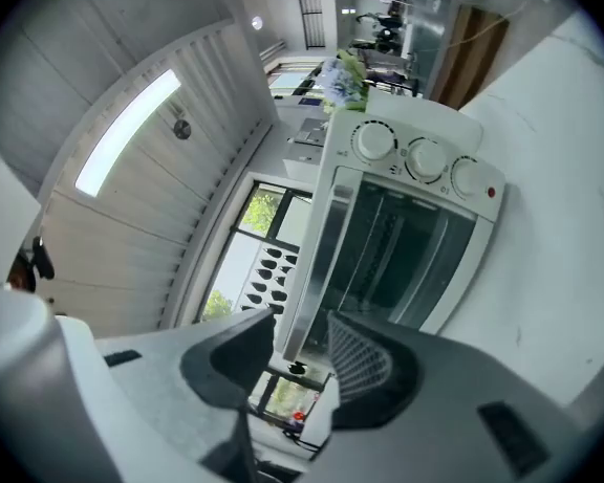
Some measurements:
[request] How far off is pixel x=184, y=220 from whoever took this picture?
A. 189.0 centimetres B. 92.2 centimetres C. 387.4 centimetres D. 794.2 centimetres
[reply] A.
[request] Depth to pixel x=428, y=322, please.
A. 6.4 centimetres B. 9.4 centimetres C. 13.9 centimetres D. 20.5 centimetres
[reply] D.
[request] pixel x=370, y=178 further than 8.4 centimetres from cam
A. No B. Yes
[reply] B.
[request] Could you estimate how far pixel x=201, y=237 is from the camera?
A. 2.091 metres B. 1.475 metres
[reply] A.
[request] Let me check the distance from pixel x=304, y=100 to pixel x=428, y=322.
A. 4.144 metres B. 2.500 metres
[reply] A.
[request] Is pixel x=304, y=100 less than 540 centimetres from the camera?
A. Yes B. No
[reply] A.
